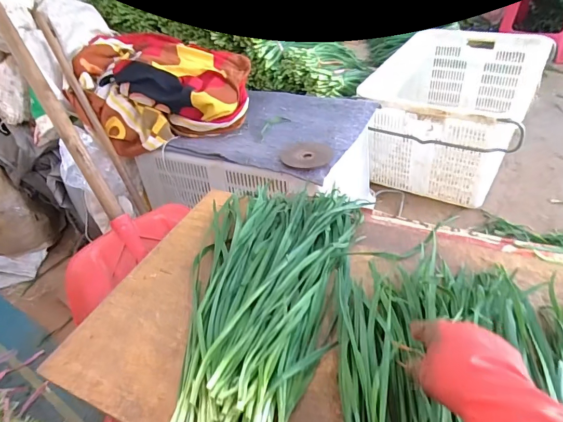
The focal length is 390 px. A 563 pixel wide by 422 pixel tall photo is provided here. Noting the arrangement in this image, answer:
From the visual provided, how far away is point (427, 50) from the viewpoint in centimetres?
166.1

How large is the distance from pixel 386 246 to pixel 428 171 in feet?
2.247

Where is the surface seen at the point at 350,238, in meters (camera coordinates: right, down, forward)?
(0.120, 0.047, 0.676)

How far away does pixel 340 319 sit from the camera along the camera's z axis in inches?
20.46

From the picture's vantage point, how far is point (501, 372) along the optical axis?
0.310m

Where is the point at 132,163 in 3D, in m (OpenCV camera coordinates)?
(-0.458, -0.146, 1.199)

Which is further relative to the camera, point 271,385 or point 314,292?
point 314,292

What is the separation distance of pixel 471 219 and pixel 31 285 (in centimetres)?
141.6

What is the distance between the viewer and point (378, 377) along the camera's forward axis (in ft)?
1.417

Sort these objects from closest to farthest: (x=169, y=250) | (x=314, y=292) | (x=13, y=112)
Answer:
(x=314, y=292)
(x=169, y=250)
(x=13, y=112)

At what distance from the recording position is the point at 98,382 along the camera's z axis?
52.1 cm

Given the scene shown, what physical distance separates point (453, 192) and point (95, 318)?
43.03 inches

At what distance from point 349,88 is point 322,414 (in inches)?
43.05

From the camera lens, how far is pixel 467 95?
1668 mm

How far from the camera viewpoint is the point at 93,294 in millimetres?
785

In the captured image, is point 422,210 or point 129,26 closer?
point 422,210

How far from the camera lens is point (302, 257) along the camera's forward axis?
0.602m

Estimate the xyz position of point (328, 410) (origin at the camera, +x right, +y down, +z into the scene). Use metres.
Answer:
(0.056, 0.237, 0.462)

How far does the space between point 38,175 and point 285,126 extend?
0.819 metres

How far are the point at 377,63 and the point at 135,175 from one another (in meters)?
0.972

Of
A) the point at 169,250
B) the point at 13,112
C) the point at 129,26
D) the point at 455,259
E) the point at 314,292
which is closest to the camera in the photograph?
the point at 314,292

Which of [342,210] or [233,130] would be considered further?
[233,130]

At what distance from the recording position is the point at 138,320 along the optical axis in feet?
1.961
